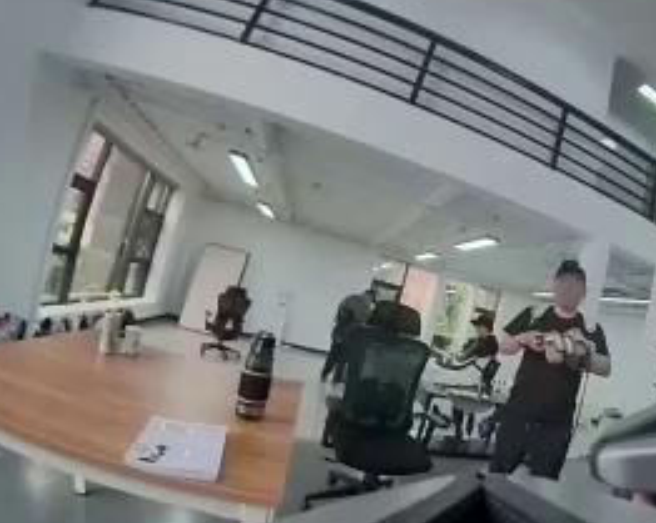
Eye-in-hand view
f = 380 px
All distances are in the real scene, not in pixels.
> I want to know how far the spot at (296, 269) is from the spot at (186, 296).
2.01 metres
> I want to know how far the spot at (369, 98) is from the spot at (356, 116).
0.18 metres
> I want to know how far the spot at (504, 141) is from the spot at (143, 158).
4.82 metres
